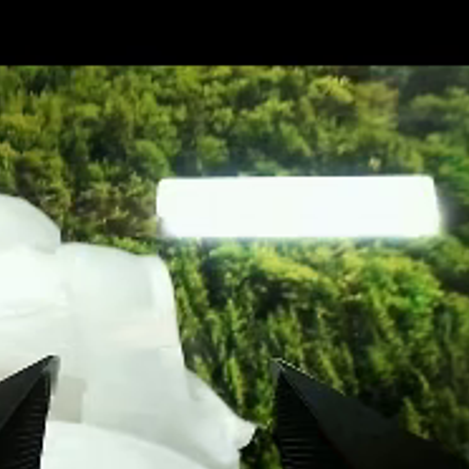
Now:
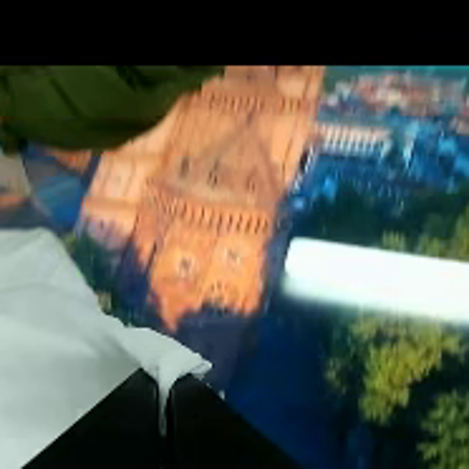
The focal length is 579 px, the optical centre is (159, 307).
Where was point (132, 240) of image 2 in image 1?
out of view
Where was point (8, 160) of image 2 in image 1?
out of view
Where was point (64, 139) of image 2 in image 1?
out of view
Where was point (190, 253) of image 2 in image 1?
out of view
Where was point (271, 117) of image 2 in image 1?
out of view
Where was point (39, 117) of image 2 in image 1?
out of view
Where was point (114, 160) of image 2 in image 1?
out of view
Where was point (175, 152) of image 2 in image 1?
out of view
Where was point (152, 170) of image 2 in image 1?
out of view
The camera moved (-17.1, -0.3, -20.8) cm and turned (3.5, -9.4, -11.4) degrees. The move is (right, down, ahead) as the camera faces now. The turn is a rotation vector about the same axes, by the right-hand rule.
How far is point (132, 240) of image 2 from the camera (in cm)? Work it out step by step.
Same point in image 1: out of view, so can't triangulate
Depth by eye: about 68.4 cm
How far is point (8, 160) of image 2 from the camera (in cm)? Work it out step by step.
Same point in image 1: out of view, so can't triangulate
Depth by eye: about 78.6 cm
